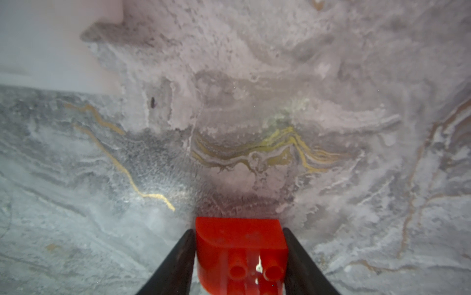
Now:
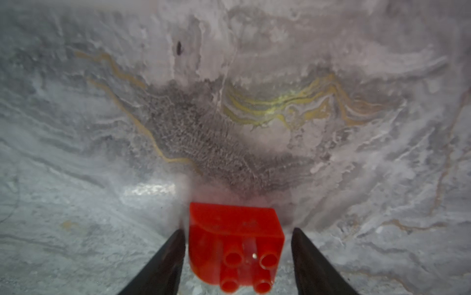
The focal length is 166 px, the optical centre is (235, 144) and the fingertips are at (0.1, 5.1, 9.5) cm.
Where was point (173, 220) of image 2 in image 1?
[148, 248]
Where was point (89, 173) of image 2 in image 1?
[72, 203]
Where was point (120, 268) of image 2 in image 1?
[98, 290]
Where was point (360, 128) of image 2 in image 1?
[321, 174]
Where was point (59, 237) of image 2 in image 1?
[44, 258]
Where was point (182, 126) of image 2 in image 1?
[155, 167]
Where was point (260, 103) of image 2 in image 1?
[226, 150]
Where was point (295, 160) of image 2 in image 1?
[261, 200]
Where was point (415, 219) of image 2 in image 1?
[383, 260]
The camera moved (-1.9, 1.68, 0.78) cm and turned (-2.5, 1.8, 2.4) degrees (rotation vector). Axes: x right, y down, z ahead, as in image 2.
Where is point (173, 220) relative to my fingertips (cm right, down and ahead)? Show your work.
In image 1: (148, 248)
Lens distortion: small
Corrected for the turn = (148, 248) rotated by (2.5, -1.8, -2.4) degrees = (148, 243)
Shift in x = 148 - 173 = -25 px
Pixels from centre = 148 - 235 = -87 px
Depth = (focal length * move right - pixels from centre * move ahead) / shift = (166 * (-1.9) - (-87) * 0.78) / (-25) = (-315.4 - (-67.86)) / (-25) = -247.54 / (-25) = 9.9 cm
Right of the camera ≈ -3.7 cm
Down from the camera ≈ 4.2 cm
Offset = (right, down, depth) - fingertips = (-3.7, 4.2, 9.9) - (0.1, 5.1, 9.5) = (-3.8, -0.9, 0.4) cm
Between the fingers? maybe
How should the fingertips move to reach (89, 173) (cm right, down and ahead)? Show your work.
In image 1: (72, 203)
Lens distortion: small, but non-square pixels can throw off triangulation
Depth by eye ≈ 8.3 cm
Right of the camera = (x - centre x) * depth / focal length = (89 - 235) * 8.3 / 166 = -7.3 cm
Down from the camera = (y - centre y) * depth / focal length = (173 - 144) * 8.3 / 166 = 1.5 cm
Offset = (right, down, depth) - fingertips = (-7.3, 1.5, 8.3) - (0.1, 5.1, 9.5) = (-7.4, -3.6, -1.2) cm
Between the fingers? no
